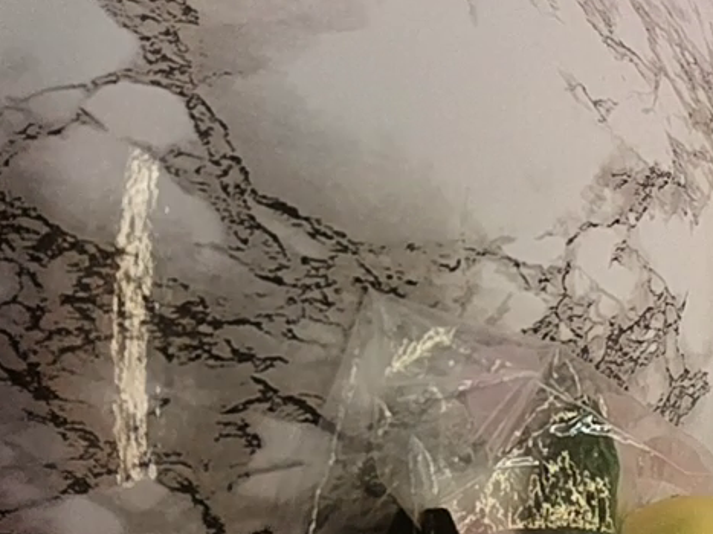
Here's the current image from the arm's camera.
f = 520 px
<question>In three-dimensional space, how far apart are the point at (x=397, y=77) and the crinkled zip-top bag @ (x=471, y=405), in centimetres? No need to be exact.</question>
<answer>7</answer>
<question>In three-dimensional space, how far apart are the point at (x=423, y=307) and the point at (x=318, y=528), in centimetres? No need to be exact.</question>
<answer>5</answer>
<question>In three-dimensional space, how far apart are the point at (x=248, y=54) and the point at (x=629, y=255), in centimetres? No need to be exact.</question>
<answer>14</answer>
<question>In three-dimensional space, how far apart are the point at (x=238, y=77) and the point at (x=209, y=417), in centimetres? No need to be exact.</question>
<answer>6</answer>
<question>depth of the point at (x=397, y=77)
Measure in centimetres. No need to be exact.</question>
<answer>10</answer>
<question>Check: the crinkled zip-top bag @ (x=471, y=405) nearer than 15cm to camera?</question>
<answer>Yes</answer>
